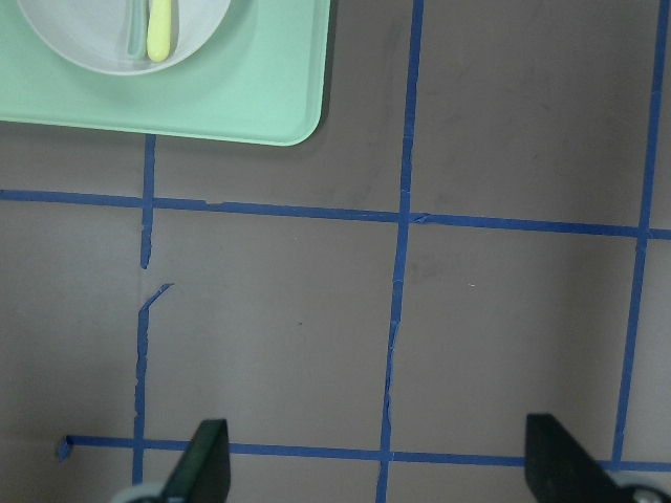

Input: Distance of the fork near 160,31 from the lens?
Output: about 44 cm
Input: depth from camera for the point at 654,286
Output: about 48 cm
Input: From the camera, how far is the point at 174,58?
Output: about 45 cm
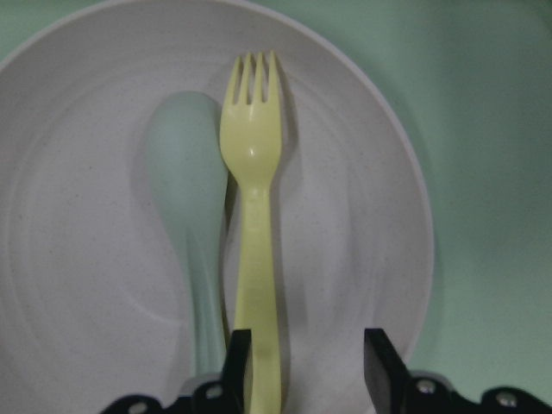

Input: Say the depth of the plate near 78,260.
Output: about 18 cm
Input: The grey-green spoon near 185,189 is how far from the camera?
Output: about 17 cm
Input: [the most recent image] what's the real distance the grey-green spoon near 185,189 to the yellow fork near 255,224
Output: about 3 cm
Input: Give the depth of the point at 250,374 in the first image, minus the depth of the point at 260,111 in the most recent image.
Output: 31 cm
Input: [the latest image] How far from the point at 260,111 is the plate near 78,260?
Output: about 11 cm
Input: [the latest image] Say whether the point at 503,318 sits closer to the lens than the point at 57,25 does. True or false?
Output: false
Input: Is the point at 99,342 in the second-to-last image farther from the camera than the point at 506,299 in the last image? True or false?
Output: true
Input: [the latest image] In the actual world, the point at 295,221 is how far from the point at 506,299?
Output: about 10 cm
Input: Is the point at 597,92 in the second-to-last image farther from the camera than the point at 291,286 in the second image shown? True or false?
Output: true
